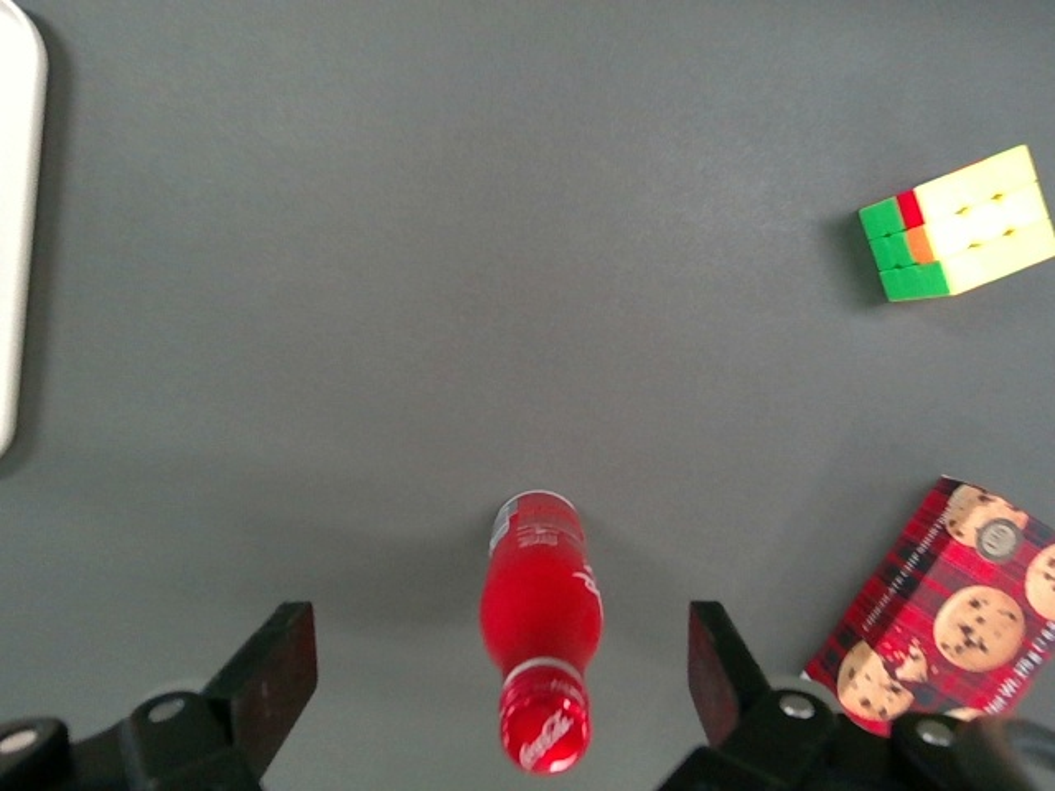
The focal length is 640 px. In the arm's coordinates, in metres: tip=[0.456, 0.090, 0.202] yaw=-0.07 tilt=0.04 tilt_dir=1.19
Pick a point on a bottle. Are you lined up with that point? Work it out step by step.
Bottle: pixel (539, 602)
Spot straight below the gripper: (516, 453)
Error right in the picture ≈ 0.011 m
Error up in the picture ≈ -0.035 m
Picture right, in the arm's axes = (cos(yaw), sin(yaw)) = (cos(-0.07), sin(-0.07)) = (0.998, -0.070)
Picture up, in the arm's axes = (-sin(yaw), cos(yaw)) = (0.070, 0.998)
Move = error right × picture right + error up × picture up = 0.011 × (0.998, -0.070) + (-0.035) × (0.070, 0.998) = (0.009, -0.036) m
Target = tip + move = (0.456, 0.090) + (0.009, -0.036) = (0.465, 0.054) m
Distance to move = √(0.009² + (-0.036)²) = 0.037 m
Lined up (within 0.02 m)? 0.037 ≥ 0.02, so no
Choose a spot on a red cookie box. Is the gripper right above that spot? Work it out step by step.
Red cookie box: pixel (947, 633)
Spot straight below the gripper: (516, 453)
Error right in the picture ≈ 0.234 m
Error up in the picture ≈ -0.098 m
Picture right, in the arm's axes = (cos(yaw), sin(yaw)) = (cos(-0.07), sin(-0.07)) = (0.998, -0.070)
Picture up, in the arm's axes = (-sin(yaw), cos(yaw)) = (0.070, 0.998)
Move = error right × picture right + error up × picture up = 0.234 × (0.998, -0.070) + (-0.098) × (0.070, 0.998) = (0.227, -0.114) m
Target = tip + move = (0.456, 0.090) + (0.227, -0.114) = (0.683, -0.024) m
Distance to move = √(0.227² + (-0.114)²) = 0.254 m
Lined up (within 0.02 m)? 0.254 ≥ 0.02, so no
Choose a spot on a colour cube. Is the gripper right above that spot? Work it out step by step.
Colour cube: pixel (973, 226)
Spot straight below the gripper: (516, 453)
Error right in the picture ≈ 0.224 m
Error up in the picture ≈ 0.118 m
Picture right, in the arm's axes = (cos(yaw), sin(yaw)) = (cos(-0.07), sin(-0.07)) = (0.998, -0.070)
Picture up, in the arm's axes = (-sin(yaw), cos(yaw)) = (0.070, 0.998)
Move = error right × picture right + error up × picture up = 0.224 × (0.998, -0.070) + 0.118 × (0.070, 0.998) = (0.232, 0.102) m
Target = tip + move = (0.456, 0.090) + (0.232, 0.102) = (0.688, 0.192) m
Distance to move = √(0.232² + 0.102²) = 0.253 m
Lined up (within 0.02 m)? 0.253 ≥ 0.02, so no
